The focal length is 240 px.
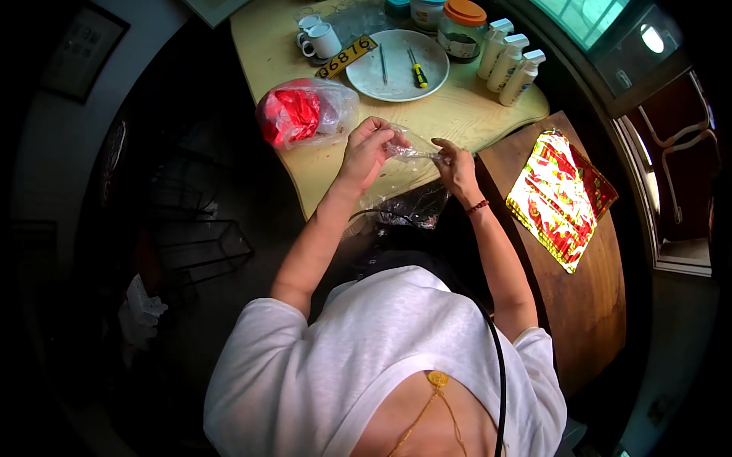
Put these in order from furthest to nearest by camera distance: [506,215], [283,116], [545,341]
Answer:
[506,215], [283,116], [545,341]

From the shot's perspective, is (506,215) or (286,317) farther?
(506,215)

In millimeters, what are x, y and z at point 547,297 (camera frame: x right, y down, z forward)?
(440, 174, 434)

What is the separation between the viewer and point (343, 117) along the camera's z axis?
1.906 feet

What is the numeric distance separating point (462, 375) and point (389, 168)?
0.520 metres

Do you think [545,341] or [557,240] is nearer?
[545,341]

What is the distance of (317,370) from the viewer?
17.0cm

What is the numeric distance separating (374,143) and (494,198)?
34.0 centimetres

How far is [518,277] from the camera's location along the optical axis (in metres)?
0.320

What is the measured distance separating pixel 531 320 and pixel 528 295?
0.044 meters

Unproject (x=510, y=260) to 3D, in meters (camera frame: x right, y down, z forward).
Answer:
(0.232, 0.056, 0.331)

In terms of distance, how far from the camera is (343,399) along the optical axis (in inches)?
5.85

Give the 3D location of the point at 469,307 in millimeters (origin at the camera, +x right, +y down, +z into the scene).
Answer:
(123, 98, 254)

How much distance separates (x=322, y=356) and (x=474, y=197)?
32.6 centimetres

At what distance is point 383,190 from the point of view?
58.0 cm

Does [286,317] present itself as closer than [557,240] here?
Yes

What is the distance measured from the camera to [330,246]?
363 millimetres

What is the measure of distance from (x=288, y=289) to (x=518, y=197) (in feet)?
1.652

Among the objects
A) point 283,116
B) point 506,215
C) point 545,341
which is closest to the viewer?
point 545,341

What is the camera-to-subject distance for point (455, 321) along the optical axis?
0.780 ft

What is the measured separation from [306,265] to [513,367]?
313mm

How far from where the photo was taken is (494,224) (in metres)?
0.349

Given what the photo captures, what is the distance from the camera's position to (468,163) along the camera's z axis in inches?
14.41
